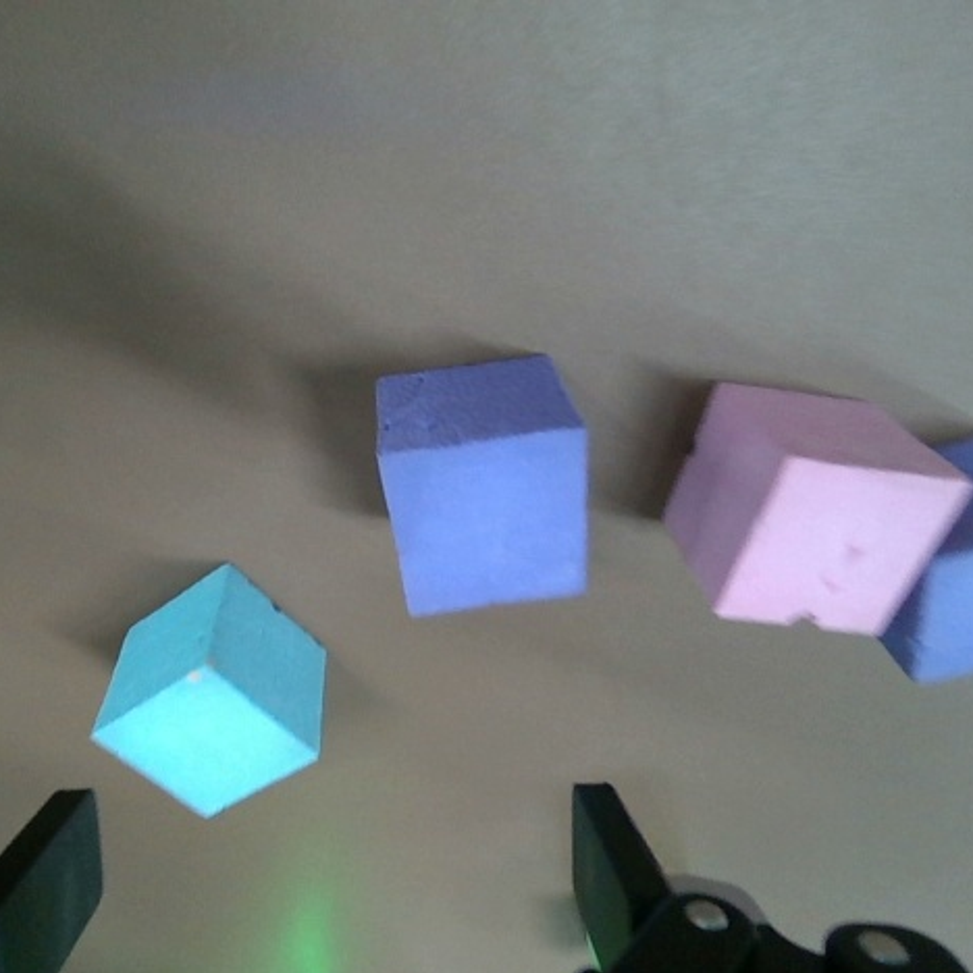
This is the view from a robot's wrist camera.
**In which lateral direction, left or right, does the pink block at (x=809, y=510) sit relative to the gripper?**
right

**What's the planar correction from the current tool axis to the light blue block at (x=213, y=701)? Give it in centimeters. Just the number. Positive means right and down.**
(-5.2, 2.6)

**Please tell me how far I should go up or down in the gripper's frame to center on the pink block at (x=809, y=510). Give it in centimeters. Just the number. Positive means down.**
-4.7

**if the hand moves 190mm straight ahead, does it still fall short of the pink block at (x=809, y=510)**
Nope

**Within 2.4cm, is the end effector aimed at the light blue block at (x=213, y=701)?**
Nope

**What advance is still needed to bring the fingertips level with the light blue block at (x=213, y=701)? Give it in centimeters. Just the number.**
12.2

